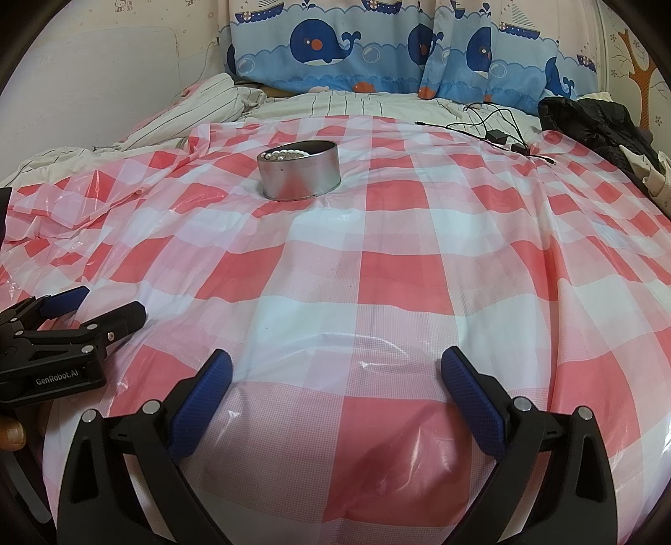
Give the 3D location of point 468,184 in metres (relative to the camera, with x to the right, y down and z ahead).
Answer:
(0.142, -0.105, 0.240)

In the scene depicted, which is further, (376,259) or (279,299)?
(376,259)

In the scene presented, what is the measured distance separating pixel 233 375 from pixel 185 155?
53.9 centimetres

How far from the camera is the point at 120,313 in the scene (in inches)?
4.47

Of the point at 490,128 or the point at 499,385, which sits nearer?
the point at 499,385

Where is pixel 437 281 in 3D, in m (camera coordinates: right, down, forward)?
(0.063, 0.000, 0.154)

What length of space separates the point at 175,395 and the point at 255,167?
1.142ft

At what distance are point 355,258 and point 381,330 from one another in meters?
0.063

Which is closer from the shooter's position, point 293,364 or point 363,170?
point 293,364

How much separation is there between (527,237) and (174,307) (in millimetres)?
261

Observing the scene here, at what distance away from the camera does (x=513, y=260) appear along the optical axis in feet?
0.478

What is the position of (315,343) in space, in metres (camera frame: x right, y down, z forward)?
(-0.010, 0.030, 0.122)

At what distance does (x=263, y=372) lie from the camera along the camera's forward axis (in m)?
0.110

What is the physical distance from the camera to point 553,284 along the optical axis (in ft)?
0.415

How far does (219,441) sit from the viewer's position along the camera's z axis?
83mm

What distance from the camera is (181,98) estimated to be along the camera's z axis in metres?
0.628

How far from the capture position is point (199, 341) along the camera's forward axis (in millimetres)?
121

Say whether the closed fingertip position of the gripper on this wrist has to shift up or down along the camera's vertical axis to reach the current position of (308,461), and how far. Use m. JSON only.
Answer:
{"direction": "down", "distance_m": 0.031}

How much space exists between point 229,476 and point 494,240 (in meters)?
0.220

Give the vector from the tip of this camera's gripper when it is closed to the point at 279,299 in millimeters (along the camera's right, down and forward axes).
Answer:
(-34, -26, 15)

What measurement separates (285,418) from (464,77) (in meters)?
1.065

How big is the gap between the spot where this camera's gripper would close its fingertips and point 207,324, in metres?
0.076

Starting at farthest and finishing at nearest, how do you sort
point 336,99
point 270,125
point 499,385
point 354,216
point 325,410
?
1. point 336,99
2. point 270,125
3. point 354,216
4. point 325,410
5. point 499,385

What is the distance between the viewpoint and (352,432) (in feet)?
0.289

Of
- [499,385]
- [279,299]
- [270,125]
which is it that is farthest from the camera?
[270,125]

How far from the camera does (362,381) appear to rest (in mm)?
106

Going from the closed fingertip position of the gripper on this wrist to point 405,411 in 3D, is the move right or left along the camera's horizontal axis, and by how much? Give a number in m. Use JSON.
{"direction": "right", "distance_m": 0.027}
